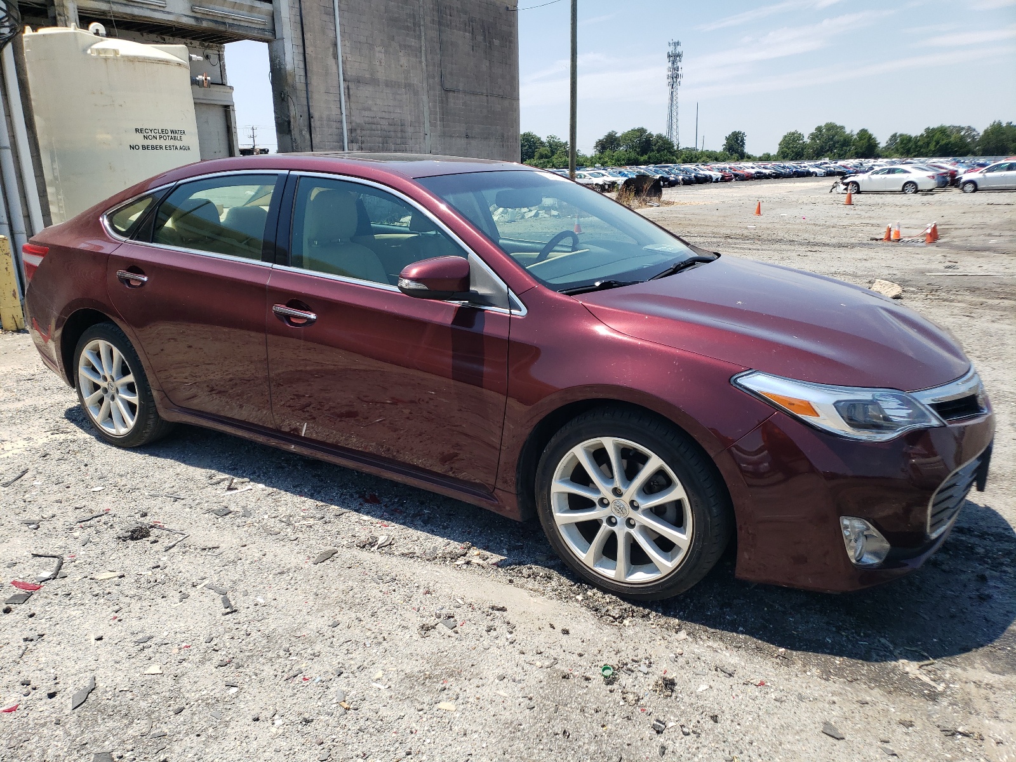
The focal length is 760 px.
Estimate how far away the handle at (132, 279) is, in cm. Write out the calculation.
Endpoints: (116, 274), (147, 281)
Real size ≈ 14.9 cm
Apparent size = √((147 − 116)² + (281 − 274)²) = 32 px
Depth = focal length × real size ÷ apparent size = 760 × 14.9 ÷ 32 = 353.9 cm
